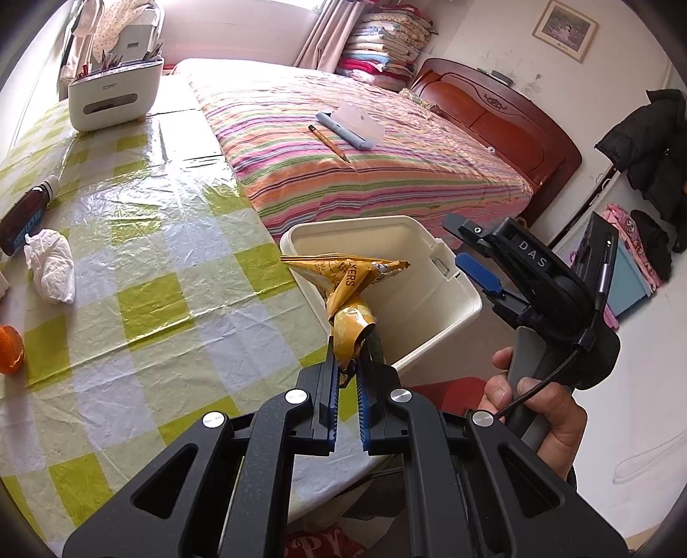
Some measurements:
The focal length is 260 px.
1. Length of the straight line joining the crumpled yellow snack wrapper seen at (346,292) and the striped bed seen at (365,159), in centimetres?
43.3 cm
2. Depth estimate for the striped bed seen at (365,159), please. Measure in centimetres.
46.5 cm
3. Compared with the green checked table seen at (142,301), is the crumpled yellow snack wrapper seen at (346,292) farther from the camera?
No
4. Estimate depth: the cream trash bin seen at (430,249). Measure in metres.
0.362 m
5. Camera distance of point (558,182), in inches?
55.7 in
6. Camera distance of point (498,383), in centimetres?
15.0 cm
